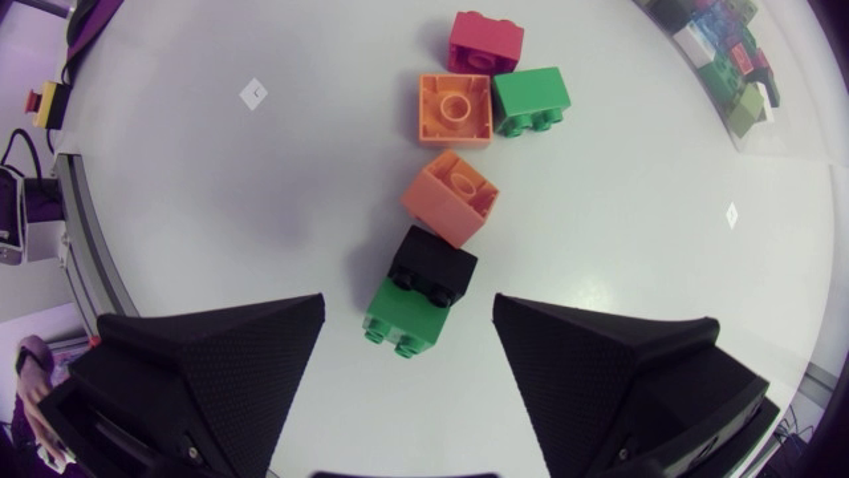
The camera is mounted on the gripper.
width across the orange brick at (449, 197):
31 mm
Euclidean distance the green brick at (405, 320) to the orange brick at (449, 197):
53 mm
